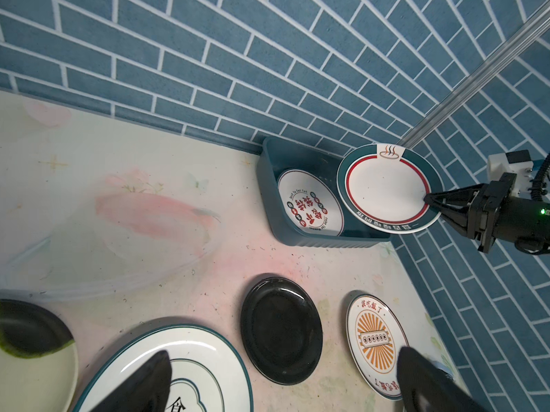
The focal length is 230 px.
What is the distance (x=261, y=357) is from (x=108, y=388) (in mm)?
180

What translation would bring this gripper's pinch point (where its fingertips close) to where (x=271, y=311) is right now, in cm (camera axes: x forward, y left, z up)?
(27.7, 0.9, -10.5)

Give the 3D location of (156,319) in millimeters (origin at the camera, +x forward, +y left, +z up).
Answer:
(294, 152, -137)

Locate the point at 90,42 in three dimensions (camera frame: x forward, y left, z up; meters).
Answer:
(0.370, 0.269, 0.223)

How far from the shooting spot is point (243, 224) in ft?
1.479

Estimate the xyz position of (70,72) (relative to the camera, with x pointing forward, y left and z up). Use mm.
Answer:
(391, 318, 194)

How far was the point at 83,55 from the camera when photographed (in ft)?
1.244

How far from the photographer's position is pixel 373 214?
387 mm

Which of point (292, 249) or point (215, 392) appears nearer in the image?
point (215, 392)

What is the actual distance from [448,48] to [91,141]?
0.747 m

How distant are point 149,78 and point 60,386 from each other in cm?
42.3

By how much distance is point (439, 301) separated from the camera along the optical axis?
645 mm

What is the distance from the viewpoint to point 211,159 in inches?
19.82

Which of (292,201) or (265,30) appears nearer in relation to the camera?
(265,30)

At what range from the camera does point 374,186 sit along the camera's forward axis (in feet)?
1.378

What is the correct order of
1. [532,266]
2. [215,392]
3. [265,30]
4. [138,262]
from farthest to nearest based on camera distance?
[532,266]
[265,30]
[138,262]
[215,392]

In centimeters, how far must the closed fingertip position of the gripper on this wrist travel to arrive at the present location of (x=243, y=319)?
26.4

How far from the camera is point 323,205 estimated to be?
57.7 cm

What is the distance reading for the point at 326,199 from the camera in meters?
0.590

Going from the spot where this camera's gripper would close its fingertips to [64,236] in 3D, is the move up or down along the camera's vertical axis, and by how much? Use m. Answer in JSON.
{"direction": "up", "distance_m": 0.022}

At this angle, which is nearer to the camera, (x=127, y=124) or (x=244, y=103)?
(x=127, y=124)

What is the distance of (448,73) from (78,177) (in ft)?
2.687

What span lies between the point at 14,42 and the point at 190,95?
0.226m

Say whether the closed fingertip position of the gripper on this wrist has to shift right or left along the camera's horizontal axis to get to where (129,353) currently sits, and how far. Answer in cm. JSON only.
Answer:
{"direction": "left", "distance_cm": 16.2}

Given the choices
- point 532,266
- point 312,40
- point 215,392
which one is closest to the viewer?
point 215,392

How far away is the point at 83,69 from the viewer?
0.393 m

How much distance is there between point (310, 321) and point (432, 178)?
1.056 ft
